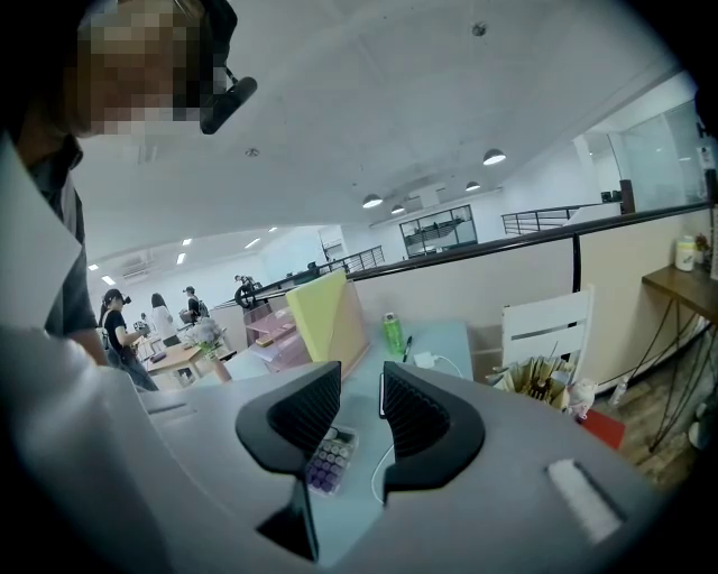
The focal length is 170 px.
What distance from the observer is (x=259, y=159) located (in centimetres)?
264.7

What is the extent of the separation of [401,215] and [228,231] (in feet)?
20.550

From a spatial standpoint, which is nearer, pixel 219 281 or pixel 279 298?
pixel 279 298

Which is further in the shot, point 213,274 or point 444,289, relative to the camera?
point 213,274

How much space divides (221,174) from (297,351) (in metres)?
3.625

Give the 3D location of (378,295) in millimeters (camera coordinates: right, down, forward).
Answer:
(92, 74, 807)

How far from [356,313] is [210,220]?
131.87 inches

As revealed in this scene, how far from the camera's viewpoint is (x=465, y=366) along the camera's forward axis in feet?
1.346

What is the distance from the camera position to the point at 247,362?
0.775 metres

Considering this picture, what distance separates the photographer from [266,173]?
2.979 meters

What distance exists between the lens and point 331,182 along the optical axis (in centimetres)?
457.3

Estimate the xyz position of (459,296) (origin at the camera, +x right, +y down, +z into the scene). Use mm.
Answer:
(422, 69, 650)

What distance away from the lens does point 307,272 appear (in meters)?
4.194

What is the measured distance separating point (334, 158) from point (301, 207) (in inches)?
57.79

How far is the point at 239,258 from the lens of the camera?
6448 millimetres

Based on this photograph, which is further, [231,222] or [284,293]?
[231,222]

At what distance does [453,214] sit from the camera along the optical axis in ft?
20.387

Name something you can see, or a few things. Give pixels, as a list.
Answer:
- calculator [324, 462]
